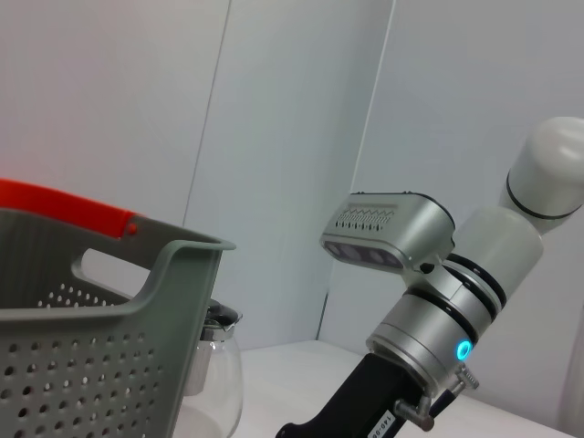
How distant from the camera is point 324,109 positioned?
897mm

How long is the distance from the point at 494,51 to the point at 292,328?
1.869 ft

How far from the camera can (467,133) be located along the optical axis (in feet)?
3.058

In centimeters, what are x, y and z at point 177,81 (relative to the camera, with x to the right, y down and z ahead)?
(-12.2, -15.8, 62.3)

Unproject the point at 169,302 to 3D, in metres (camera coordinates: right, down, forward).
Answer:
(-0.066, 0.045, 0.313)

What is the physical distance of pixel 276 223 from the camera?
2.756 feet

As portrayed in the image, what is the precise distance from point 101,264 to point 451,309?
37.3 centimetres

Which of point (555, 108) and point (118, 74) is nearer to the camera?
point (118, 74)

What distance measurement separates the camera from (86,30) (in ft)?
1.707

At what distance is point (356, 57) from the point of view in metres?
0.953

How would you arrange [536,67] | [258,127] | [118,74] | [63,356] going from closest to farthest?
[63,356], [118,74], [258,127], [536,67]

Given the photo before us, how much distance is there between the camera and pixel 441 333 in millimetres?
377

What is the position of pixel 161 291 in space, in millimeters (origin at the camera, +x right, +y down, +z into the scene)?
(-68, 38, 305)

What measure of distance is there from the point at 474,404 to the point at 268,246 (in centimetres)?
38.6

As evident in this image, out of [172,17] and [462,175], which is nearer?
[172,17]

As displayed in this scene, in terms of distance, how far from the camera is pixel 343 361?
0.896 m

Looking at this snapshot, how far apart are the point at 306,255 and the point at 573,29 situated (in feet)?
1.803

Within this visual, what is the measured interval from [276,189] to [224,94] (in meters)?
0.183

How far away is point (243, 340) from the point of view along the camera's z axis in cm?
82.2

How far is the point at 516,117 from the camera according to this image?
0.897m

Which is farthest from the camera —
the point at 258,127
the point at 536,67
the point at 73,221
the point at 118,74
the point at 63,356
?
the point at 536,67

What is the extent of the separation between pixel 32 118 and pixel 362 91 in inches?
24.84

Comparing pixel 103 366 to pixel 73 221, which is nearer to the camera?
pixel 103 366
